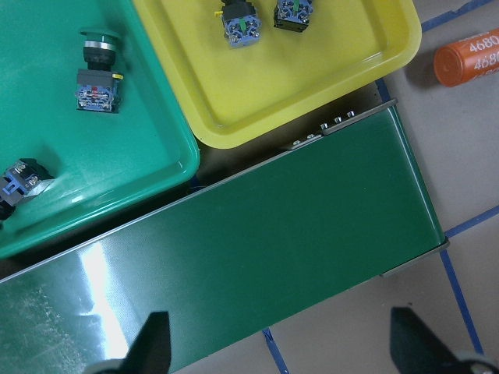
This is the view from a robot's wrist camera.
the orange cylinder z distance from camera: 370 millimetres
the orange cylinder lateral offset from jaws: right: 206 millimetres
